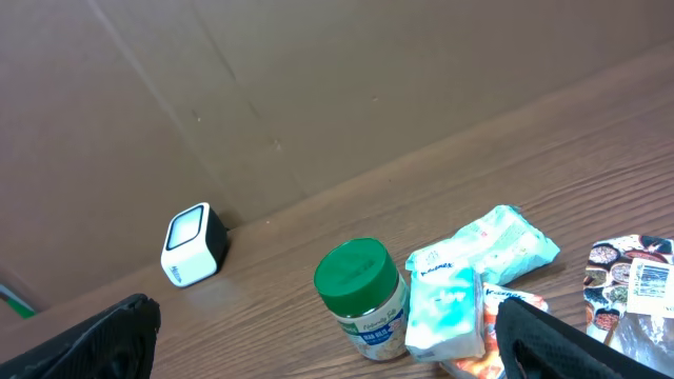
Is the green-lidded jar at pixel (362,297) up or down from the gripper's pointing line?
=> Down
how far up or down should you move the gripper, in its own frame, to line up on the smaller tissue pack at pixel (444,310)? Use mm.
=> Down: 105 millimeters
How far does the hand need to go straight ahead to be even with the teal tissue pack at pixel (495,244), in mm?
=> About 182 millimeters
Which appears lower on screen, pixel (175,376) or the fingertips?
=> Pixel (175,376)
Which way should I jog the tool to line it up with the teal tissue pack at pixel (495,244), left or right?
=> Right
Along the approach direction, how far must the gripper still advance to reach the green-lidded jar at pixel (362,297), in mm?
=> About 124 millimeters
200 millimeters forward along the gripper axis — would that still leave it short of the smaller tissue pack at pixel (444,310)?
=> No
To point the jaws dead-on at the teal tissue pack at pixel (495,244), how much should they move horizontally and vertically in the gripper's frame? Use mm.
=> Right: 142 millimeters, down: 99 millimeters
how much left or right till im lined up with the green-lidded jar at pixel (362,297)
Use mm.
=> Right: 21 millimeters
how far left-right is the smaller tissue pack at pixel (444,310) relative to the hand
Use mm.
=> Right: 77 millimeters
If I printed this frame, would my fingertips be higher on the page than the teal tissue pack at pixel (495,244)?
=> No
